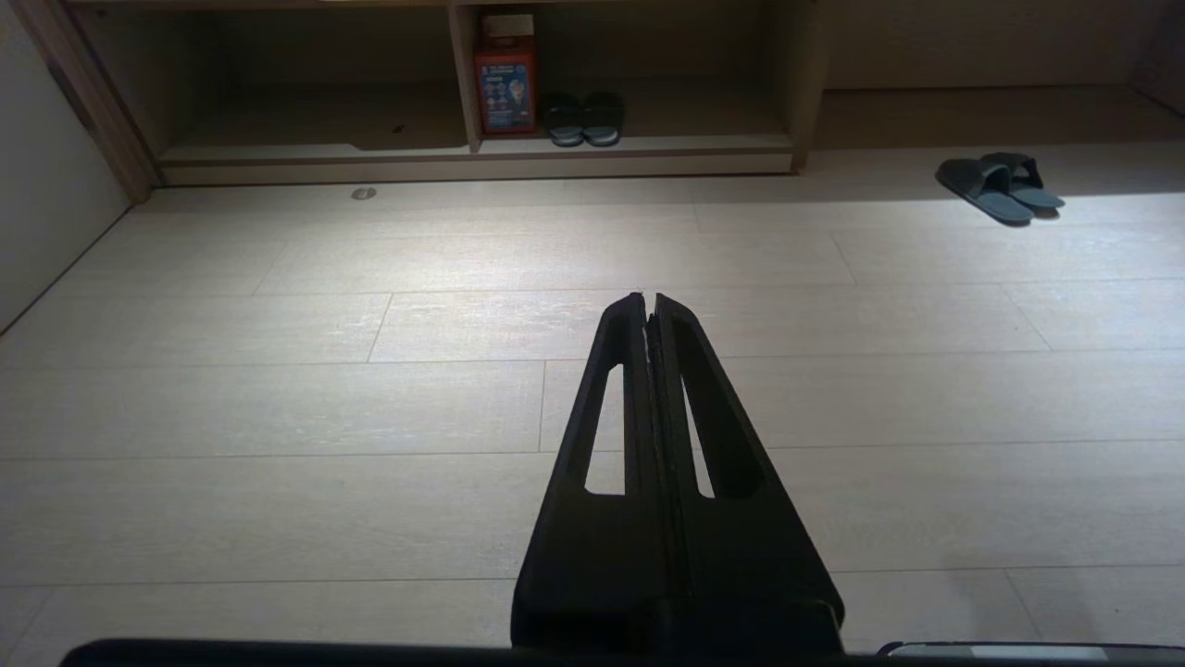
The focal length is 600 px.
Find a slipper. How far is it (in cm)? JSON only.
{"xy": [977, 179], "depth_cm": 141.8}
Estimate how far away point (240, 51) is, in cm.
177.6
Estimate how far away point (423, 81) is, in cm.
181.3
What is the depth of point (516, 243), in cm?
132.6
